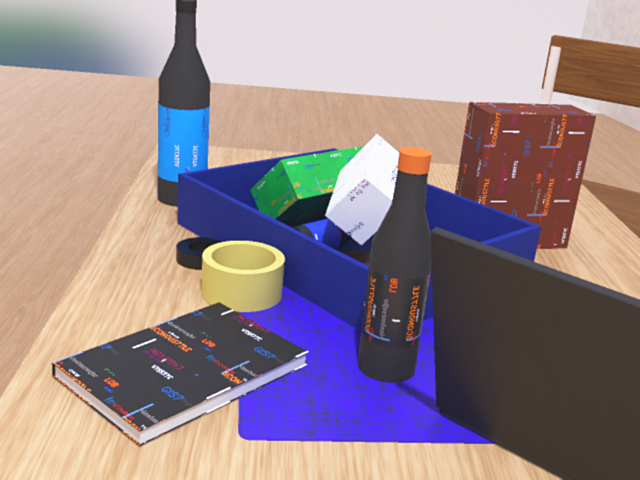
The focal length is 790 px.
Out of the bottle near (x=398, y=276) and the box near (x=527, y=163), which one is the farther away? The box
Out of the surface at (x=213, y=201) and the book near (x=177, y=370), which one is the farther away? The surface at (x=213, y=201)
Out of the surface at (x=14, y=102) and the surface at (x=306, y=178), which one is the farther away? The surface at (x=14, y=102)
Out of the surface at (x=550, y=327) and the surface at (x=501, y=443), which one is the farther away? The surface at (x=501, y=443)
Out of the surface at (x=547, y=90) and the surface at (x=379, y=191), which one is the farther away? The surface at (x=547, y=90)
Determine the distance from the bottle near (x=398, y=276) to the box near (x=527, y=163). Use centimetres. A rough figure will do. 44 cm
